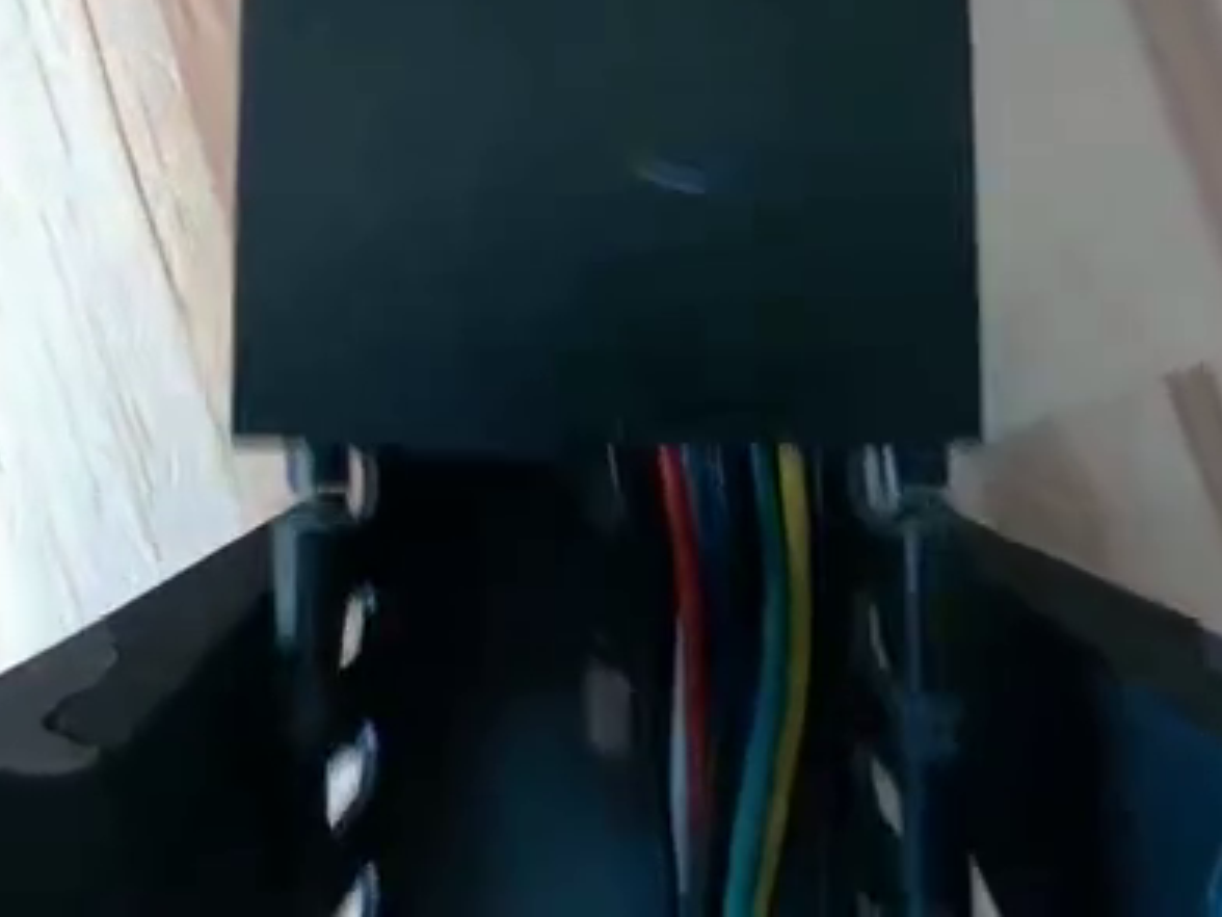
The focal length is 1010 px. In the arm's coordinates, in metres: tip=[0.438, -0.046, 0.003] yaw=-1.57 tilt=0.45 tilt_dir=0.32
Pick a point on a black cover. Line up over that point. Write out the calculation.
Black cover: pixel (612, 201)
Where the gripper would land: (608, 535)
Error right in the image ≈ 0.003 m
Error up in the image ≈ 0.027 m
Image right, in the arm's axes = (cos(yaw), sin(yaw)) = (cos(-1.57), sin(-1.57)) = (0.001, -1.000)
Image up, in the arm's axes = (-sin(yaw), cos(yaw)) = (1.000, 0.001)
Move = error right × image right + error up × image up = 0.003 × (0.001, -1.000) + 0.027 × (1.000, 0.001) = (0.027, -0.003) m
Target = tip + move = (0.438, -0.046) + (0.027, -0.003) = (0.465, -0.049) m
Length of the move = √(0.027² + (-0.003)²) = 0.027 m
Lined up before moving (within 0.02 m)? 0.027 ≥ 0.02, so no
